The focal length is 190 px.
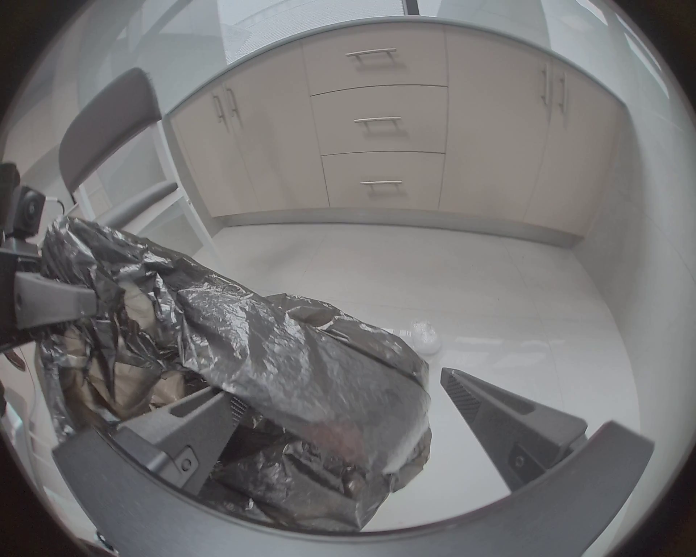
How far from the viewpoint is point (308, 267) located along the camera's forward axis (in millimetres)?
692

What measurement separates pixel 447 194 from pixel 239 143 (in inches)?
34.84

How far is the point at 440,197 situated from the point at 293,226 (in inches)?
28.12

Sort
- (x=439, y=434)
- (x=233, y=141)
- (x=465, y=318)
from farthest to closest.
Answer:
(x=233, y=141) > (x=465, y=318) > (x=439, y=434)

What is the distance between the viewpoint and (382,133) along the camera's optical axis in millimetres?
527

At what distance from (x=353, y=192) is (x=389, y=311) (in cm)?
49.1

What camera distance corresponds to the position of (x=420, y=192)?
0.644 m

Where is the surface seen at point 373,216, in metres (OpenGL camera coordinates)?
(0.116, 0.284, -0.825)

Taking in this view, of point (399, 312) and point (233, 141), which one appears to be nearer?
point (399, 312)

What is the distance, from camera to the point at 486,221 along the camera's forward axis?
2.225 ft

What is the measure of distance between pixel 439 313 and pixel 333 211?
0.644 metres

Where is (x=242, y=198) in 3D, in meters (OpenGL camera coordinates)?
(-0.543, 0.411, -0.841)

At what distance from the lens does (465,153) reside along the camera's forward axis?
0.497m

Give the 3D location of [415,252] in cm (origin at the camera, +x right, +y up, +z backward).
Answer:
(25.5, 10.0, -68.5)

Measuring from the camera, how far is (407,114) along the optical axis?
1.518 ft

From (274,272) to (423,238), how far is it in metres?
0.618

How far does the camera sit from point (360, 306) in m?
0.539

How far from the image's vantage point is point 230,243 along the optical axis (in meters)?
0.919

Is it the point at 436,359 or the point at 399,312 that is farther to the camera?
the point at 399,312

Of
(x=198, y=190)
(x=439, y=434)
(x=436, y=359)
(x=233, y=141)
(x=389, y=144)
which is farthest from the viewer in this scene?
(x=198, y=190)

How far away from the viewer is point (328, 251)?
75.2 centimetres

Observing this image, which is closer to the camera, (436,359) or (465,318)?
(436,359)

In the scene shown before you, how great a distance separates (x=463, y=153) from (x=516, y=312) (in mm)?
538
